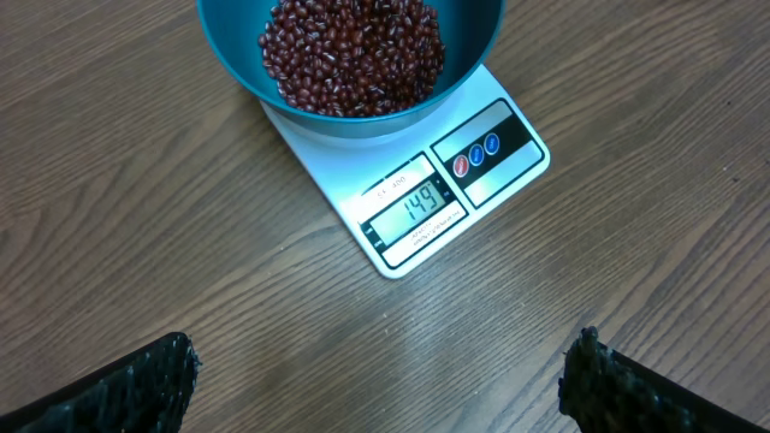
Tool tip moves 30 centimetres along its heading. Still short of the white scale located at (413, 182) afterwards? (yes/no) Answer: No
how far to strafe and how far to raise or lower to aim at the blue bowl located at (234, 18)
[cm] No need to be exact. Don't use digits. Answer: Nine centimetres to the left / eight centimetres up
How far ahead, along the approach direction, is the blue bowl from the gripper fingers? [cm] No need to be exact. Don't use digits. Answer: Nineteen centimetres
